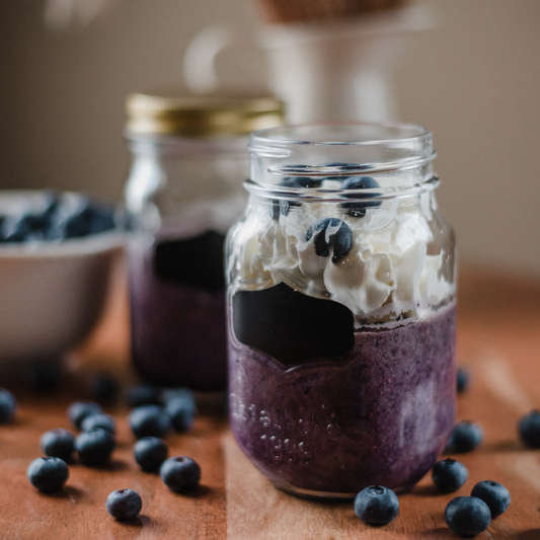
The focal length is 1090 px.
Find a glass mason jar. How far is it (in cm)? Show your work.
Location: (341, 309)
Endpoints: (341, 127), (341, 494)
Apparent span = 494 - 127 = 367 px
True span ≈ 13.1 cm
Depth = focal length · true span / apparent span = 1090 · 13.1 / 367 = 38.9 cm
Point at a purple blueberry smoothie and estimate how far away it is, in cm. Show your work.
Location: (349, 408)
Endpoints: (235, 435), (454, 384)
Apparent span = √((454 - 235)² + (435 - 384)²) = 225 px
True span ≈ 8.0 cm
Depth = focal length · true span / apparent span = 1090 · 8.0 / 225 = 38.8 cm
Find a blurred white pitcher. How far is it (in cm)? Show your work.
Location: (322, 64)
Endpoints: (184, 70), (432, 25)
Apparent span = √((432 - 184)² + (70 - 25)²) = 252 px
True span ≈ 13.2 cm
Depth = focal length · true span / apparent span = 1090 · 13.2 / 252 = 57.1 cm
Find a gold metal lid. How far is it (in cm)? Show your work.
Location: (201, 113)
Endpoints: (128, 113), (284, 113)
Apparent span = 284 - 128 = 156 px
True span ≈ 6.8 cm
Depth = focal length · true span / apparent span = 1090 · 6.8 / 156 = 47.5 cm
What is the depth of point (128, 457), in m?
0.439
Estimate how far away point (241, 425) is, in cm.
40.6
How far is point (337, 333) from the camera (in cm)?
38.0
